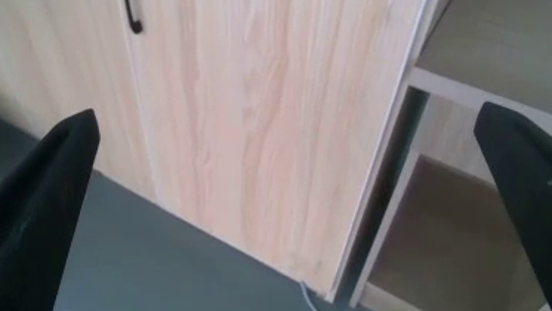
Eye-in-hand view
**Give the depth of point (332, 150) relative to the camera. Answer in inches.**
27.0in.

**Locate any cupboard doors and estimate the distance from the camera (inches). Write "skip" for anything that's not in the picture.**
(255, 76), 25.7in

